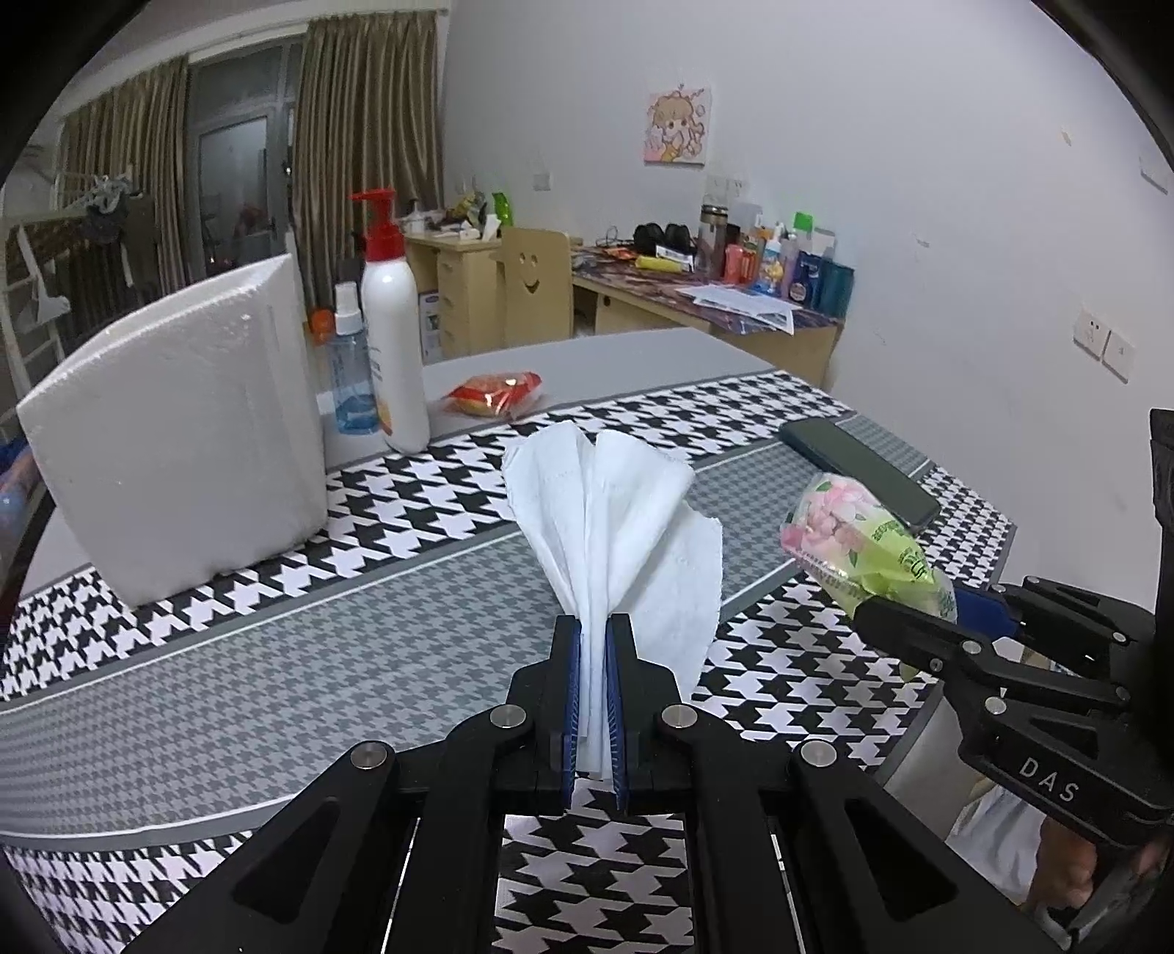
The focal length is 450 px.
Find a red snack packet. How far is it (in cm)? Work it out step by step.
Location: (486, 395)
Edges: (449, 399), (537, 394)
Span in pixels = √((537 − 449)² + (399 − 394)²) = 88 px
True span ≈ 7.7 cm
Depth = focal length × true span ÷ span in pixels = 450 × 7.7 ÷ 88 = 39.4 cm
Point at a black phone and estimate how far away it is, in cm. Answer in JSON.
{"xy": [817, 439], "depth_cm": 37.1}
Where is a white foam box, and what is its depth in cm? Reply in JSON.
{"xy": [210, 439], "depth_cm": 16.7}
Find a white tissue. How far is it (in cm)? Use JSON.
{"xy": [609, 525], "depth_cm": 13.5}
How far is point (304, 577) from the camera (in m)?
0.225
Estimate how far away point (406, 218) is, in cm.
221.7
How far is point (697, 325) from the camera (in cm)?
73.5
